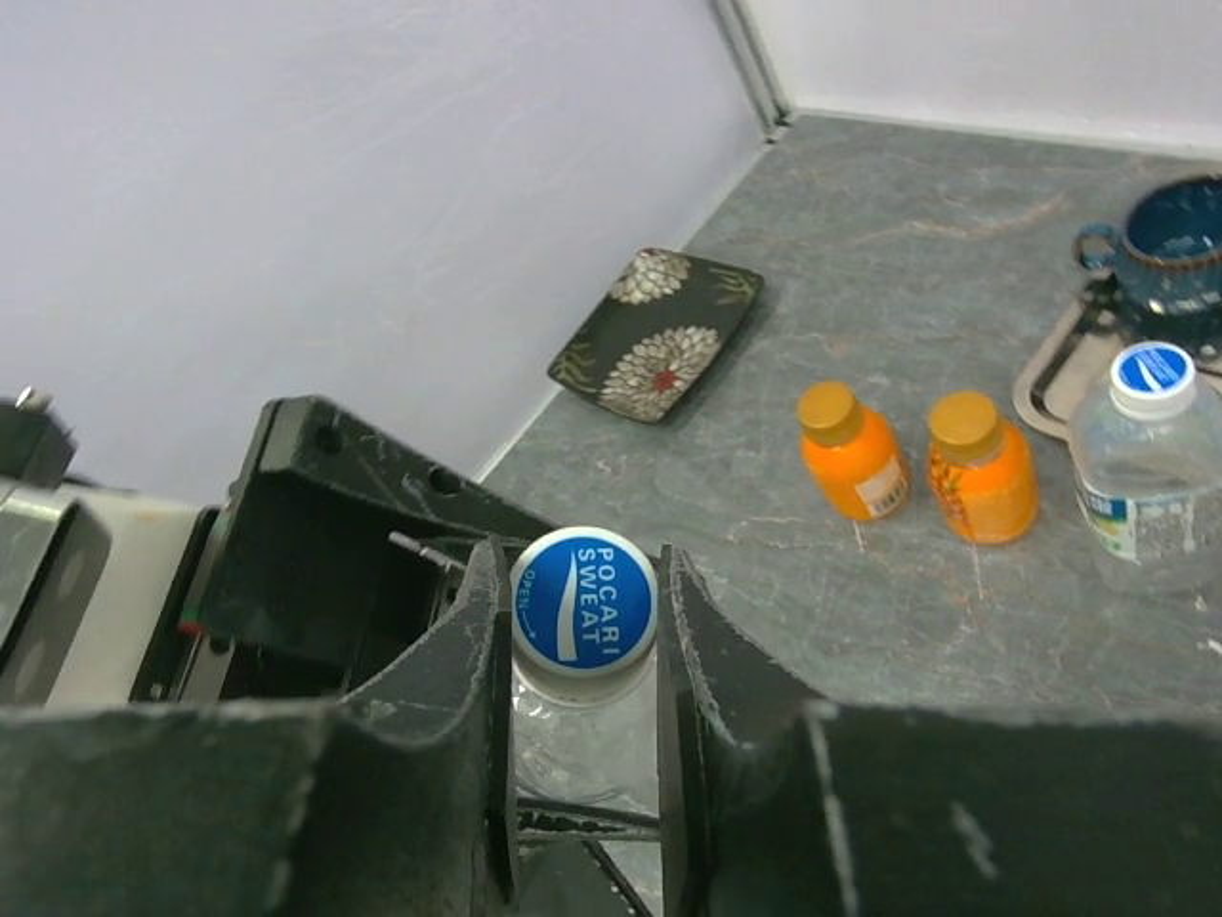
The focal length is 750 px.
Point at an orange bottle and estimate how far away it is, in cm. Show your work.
Pixel: (850, 447)
Opposite edges: (810, 470), (890, 430)
Apparent size = √((890 − 810)² + (470 − 430)²) = 89 px
Physical size ≈ 6.1 cm
Depth = focal length × physical size / apparent size = 750 × 6.1 / 89 = 51.4 cm
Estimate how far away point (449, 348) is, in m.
0.816
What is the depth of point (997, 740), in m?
0.033
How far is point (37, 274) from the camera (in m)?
0.580
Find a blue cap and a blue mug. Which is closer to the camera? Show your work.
Blue cap: at (583, 581), depth ≈ 13.4 cm
Blue mug: at (1165, 258), depth ≈ 48.6 cm
Depths: 13.4 < 48.6
Closer: blue cap
